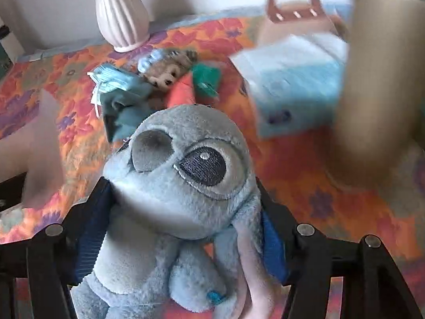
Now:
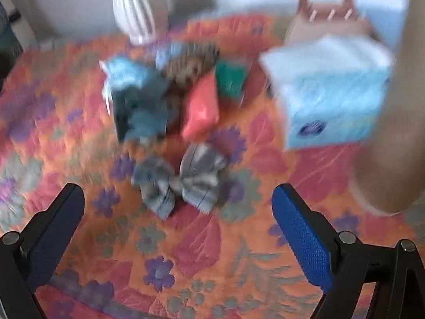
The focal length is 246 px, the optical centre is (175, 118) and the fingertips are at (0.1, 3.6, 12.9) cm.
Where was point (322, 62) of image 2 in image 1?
[288, 58]
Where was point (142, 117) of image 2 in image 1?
[128, 118]
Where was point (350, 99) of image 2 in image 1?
[314, 90]
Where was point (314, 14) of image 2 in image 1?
[281, 16]
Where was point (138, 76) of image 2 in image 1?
[123, 81]
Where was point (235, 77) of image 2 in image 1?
[211, 77]
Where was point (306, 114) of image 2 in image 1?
[274, 106]
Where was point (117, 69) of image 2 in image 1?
[103, 76]
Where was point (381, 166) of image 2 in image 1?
[346, 148]
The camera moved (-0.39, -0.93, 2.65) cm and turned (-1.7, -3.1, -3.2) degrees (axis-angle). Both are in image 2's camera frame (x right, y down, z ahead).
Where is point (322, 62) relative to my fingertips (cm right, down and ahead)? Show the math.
Same point in image 1: (288, 58)
Lens distortion: too large to triangulate
Depth by eye ≈ 18.5 cm
Right of the camera ≈ 12.9 cm
Down from the camera ≈ -5.0 cm
Offset = (right, down, depth) - fingertips = (12.9, -5.0, 18.5) - (0.1, 3.6, 12.9) = (12.8, -8.6, 5.6) cm
Between the fingers? no
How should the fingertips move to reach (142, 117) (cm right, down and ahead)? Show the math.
Same point in image 1: (128, 118)
Lens distortion: small
Without the rotation = (128, 118) rotated by (1.7, 3.1, 3.2) degrees = (142, 108)
Shift in y = 108 - 117 = -9 px, too small to triangulate
Depth by eye ≈ 22.4 cm
Right of the camera = (x - centre x) * depth / focal length = (142 - 175) * 22.4 / 246 = -3.0 cm
Down from the camera = (y - centre y) * depth / focal length = (117 - 118) * 22.4 / 246 = -0.1 cm
Offset = (right, down, depth) - fingertips = (-3.0, -0.1, 22.4) - (0.1, 3.6, 12.9) = (-3.1, -3.7, 9.5) cm
Between the fingers? no
